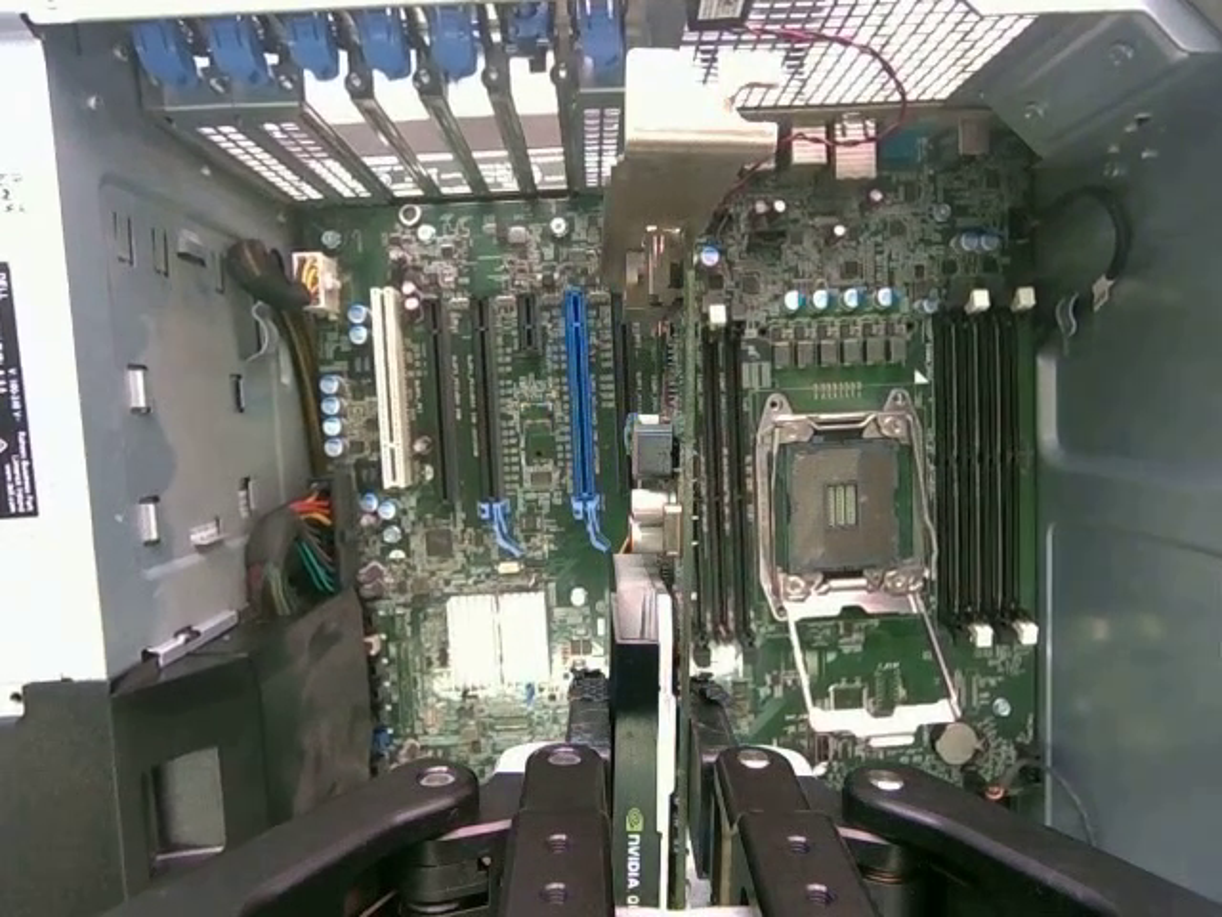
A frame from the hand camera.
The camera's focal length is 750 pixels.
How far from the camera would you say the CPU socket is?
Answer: About 33.9 cm.
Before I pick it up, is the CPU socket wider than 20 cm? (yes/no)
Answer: No.
